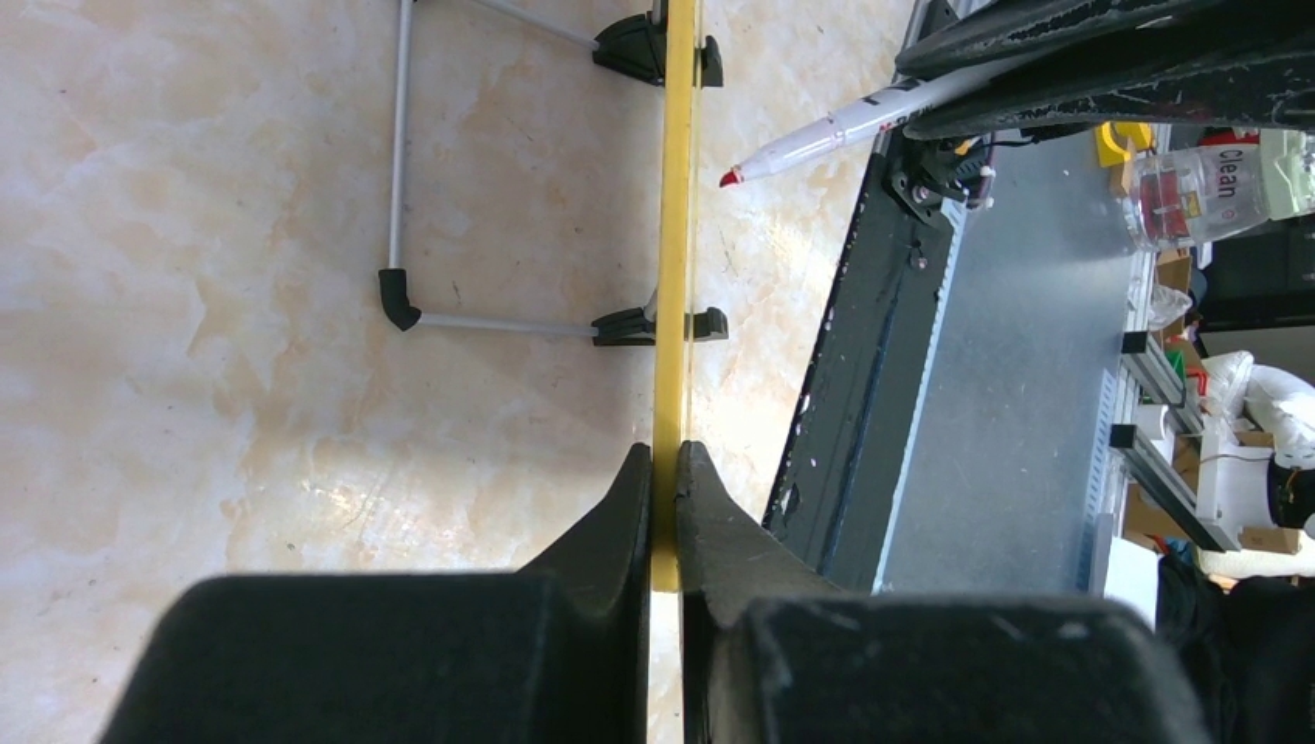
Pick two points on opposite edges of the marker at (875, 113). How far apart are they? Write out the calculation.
Actual size: about 7.2 cm
Endpoints: (719, 184), (995, 60)
Size in pixels = sqrt((995 - 719)^2 + (184 - 60)^2) = 303 px
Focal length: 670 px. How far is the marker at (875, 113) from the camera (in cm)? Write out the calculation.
Depth = focal length * actual size / size in pixels = 670 * 7.2 / 303 = 15.9 cm
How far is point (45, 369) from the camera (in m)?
0.210
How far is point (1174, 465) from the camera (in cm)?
94.3
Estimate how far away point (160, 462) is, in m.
0.227
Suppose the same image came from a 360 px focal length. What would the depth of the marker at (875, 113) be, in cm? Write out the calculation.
Depth = focal length * actual size / size in pixels = 360 * 7.2 / 303 = 8.6 cm
